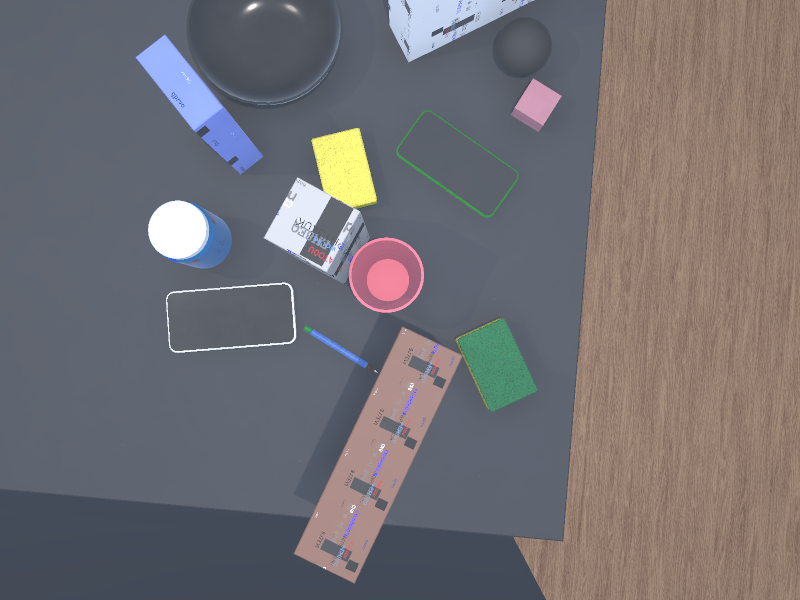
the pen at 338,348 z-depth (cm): 81
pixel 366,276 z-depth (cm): 82
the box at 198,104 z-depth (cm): 64
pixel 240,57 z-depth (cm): 83
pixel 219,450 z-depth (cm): 82
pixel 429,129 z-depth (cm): 82
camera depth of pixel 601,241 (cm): 152
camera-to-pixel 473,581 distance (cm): 95
